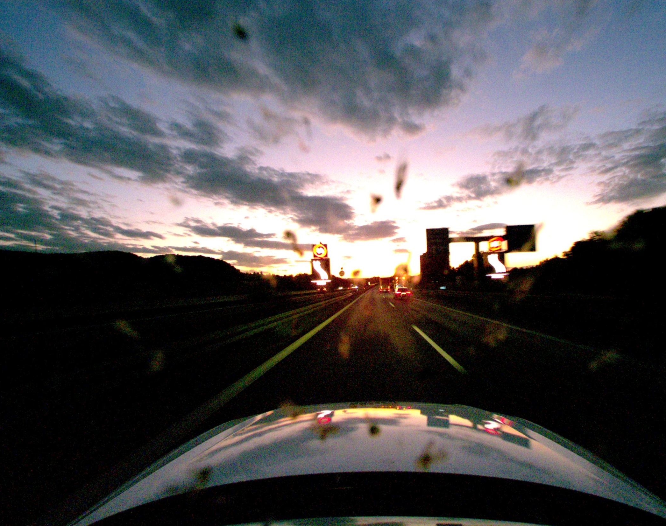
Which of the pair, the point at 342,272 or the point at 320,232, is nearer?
the point at 320,232

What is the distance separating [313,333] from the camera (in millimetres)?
10460

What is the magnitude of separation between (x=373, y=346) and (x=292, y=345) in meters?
2.21

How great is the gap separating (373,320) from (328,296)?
9079 millimetres

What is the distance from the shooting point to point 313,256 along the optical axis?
2859cm

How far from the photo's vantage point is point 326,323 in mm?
13372

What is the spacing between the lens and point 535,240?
3655 cm

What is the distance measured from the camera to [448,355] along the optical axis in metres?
6.37

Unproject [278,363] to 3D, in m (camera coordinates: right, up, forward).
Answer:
(-1.10, -2.03, 6.35)

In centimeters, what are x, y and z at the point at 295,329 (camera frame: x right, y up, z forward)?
(-125, -227, 1073)

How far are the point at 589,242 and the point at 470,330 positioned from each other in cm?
6408

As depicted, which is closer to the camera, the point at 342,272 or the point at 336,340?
the point at 336,340

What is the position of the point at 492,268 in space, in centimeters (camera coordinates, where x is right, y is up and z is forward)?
(1421, -47, 2614)

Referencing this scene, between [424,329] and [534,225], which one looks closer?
[424,329]

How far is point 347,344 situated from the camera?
320 inches

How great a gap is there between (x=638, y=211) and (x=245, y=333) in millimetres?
58422

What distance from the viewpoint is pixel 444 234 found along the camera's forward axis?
38.3 m

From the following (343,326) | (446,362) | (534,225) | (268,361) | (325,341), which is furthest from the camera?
(534,225)

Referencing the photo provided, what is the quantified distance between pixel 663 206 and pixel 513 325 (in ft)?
156

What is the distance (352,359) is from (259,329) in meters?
2.92

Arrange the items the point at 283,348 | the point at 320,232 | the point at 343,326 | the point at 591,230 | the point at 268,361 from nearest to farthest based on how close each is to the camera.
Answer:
1. the point at 268,361
2. the point at 283,348
3. the point at 343,326
4. the point at 320,232
5. the point at 591,230

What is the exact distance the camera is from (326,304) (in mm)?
19180

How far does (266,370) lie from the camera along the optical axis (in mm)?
5795
